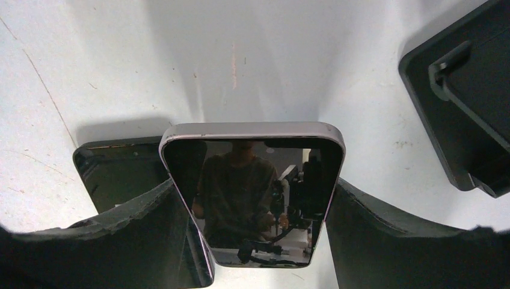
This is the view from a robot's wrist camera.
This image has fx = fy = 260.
From the fingertips, the distance to the black stand seen at [466, 102] comes to 0.10m.
From the fingertips, the distance to the phone seen at [252, 192] comes to 0.03m.
